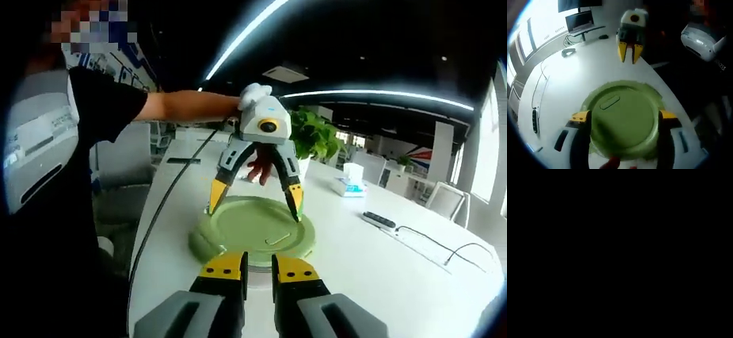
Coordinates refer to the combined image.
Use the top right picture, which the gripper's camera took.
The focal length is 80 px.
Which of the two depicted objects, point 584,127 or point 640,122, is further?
point 640,122

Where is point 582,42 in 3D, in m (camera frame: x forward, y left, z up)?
(0.631, 0.423, 0.414)

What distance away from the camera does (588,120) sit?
3.45 inches

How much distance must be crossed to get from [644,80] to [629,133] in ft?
0.672

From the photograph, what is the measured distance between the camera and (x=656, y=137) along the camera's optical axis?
88 mm

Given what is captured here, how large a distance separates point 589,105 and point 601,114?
0.098ft

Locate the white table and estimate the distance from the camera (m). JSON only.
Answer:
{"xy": [577, 81], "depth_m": 0.274}

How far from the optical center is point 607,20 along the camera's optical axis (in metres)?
0.797

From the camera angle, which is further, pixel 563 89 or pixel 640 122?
pixel 563 89

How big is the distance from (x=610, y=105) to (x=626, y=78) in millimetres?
158

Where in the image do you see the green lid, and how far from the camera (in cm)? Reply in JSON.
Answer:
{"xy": [623, 120], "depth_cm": 12.0}

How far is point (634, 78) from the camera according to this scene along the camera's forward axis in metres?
0.279

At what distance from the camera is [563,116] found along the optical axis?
6.77 inches

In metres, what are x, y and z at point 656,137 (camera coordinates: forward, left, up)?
(0.089, -0.056, -0.093)

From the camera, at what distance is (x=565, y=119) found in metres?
0.167

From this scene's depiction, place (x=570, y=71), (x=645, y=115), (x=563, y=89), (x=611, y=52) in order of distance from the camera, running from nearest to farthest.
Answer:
1. (x=645, y=115)
2. (x=563, y=89)
3. (x=570, y=71)
4. (x=611, y=52)

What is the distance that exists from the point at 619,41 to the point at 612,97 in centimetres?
14.4

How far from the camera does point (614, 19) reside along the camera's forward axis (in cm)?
81.6

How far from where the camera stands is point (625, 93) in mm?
156
